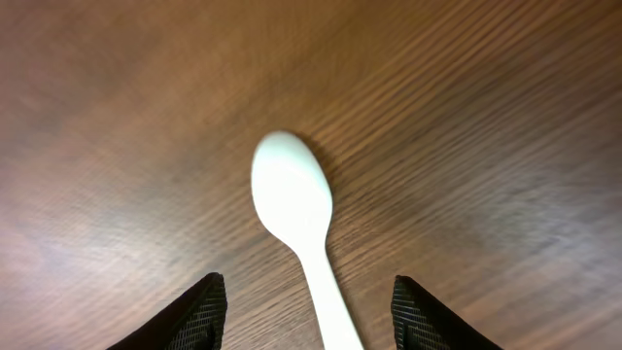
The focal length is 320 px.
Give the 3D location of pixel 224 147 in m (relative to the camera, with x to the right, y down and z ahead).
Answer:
(-0.040, -0.013, 0.149)

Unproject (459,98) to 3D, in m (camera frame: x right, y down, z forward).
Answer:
(0.067, -0.033, 0.138)

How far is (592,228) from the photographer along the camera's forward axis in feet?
0.46

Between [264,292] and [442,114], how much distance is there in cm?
11.9

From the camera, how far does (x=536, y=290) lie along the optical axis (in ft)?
0.48

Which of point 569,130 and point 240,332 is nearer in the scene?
point 569,130

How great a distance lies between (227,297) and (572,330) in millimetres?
165

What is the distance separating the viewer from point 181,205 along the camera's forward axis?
0.15 m

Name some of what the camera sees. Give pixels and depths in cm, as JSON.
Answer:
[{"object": "white spoon", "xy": [295, 210], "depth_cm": 14.1}]

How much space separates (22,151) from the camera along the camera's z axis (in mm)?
157

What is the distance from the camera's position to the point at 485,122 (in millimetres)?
139

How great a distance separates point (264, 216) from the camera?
0.472ft

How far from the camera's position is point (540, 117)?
0.448ft

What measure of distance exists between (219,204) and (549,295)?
0.529 feet

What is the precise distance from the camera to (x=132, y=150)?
15.3cm

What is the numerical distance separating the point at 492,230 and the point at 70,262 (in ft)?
0.69
